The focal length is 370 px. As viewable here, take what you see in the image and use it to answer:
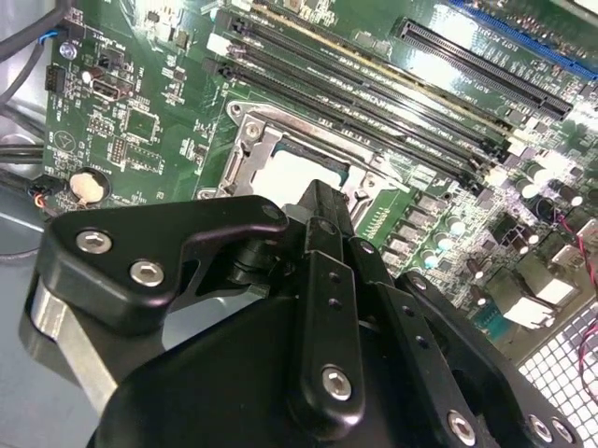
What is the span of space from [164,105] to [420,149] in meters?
0.140

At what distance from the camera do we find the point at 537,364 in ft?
0.697

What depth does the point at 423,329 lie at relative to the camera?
91 mm

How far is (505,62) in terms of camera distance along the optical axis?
175 millimetres

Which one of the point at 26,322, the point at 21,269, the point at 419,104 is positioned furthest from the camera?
the point at 21,269

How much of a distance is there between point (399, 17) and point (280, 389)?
6.67 inches

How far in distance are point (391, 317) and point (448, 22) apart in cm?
14.7

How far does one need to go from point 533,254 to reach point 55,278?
0.797ft

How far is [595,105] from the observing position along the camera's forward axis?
0.183 m

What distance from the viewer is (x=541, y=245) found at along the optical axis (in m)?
0.221

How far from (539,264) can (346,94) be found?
150 mm

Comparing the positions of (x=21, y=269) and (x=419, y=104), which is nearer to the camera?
(x=419, y=104)

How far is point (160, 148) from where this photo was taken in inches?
8.29

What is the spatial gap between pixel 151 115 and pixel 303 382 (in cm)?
18.2

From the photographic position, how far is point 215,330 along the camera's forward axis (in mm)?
73

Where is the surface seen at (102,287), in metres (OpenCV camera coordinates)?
(-0.035, 0.012, 0.066)

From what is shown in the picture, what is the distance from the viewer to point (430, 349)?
0.084 metres

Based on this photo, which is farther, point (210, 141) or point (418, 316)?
point (210, 141)

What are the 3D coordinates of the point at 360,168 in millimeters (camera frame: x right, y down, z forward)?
(34, -29, 203)

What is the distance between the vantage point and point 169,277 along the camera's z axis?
7.3 centimetres

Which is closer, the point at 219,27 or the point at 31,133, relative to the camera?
the point at 219,27

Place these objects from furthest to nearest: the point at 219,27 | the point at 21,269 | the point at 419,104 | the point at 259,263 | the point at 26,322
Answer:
the point at 21,269, the point at 419,104, the point at 219,27, the point at 259,263, the point at 26,322

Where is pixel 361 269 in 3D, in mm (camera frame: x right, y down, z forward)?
(19, 15, 113)
